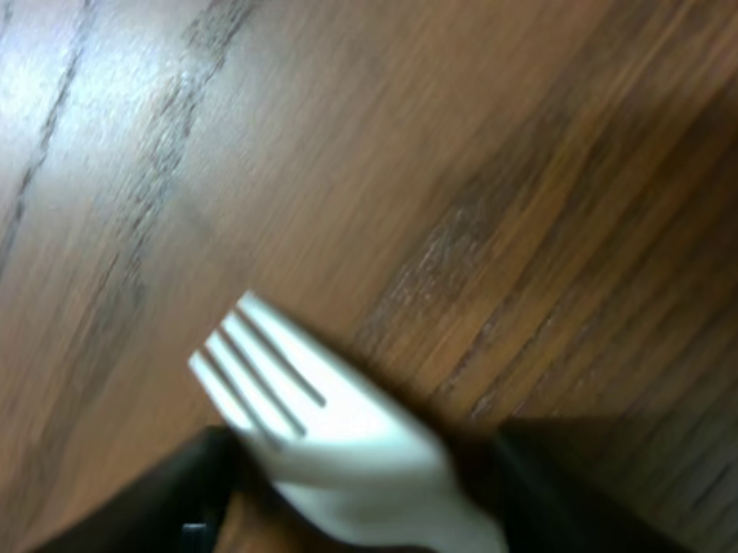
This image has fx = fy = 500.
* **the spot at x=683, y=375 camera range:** 9 centimeters
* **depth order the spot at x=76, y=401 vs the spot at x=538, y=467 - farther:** the spot at x=76, y=401
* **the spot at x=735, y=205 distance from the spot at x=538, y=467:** 6 centimeters
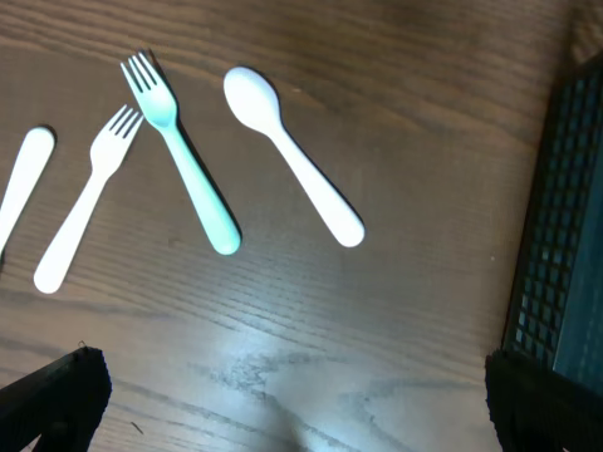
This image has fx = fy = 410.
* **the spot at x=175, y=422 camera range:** 33 centimeters
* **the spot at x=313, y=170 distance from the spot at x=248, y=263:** 9 centimeters
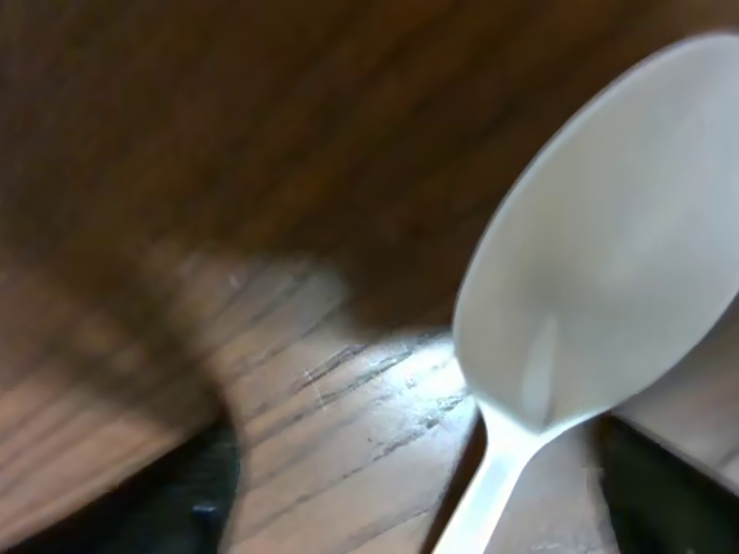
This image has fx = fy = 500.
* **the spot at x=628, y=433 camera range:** 8 centimeters
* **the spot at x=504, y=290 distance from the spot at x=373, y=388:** 3 centimeters
